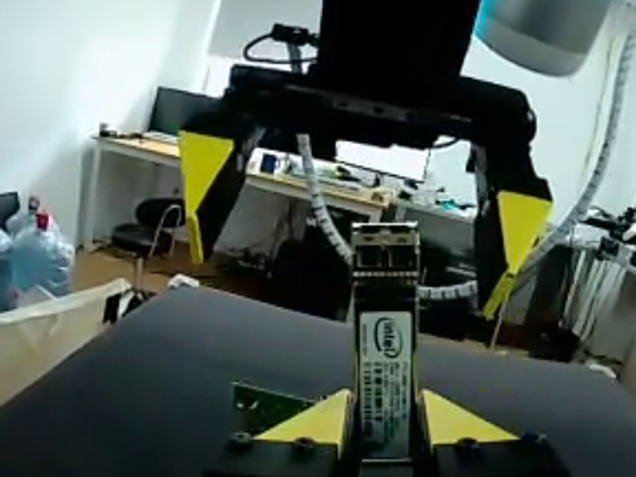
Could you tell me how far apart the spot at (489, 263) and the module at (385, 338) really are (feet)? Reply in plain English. They're about 0.2 feet apart.
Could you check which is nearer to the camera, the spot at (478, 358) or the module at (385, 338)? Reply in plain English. That's the module at (385, 338).
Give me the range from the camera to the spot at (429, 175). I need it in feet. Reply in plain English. 9.4 feet or so.
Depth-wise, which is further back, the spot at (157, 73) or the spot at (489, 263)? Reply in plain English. It's the spot at (157, 73).
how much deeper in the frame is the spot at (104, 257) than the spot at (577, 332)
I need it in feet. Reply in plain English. 1.3 feet farther.
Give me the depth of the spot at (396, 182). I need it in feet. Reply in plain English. I'd say 9.0 feet.
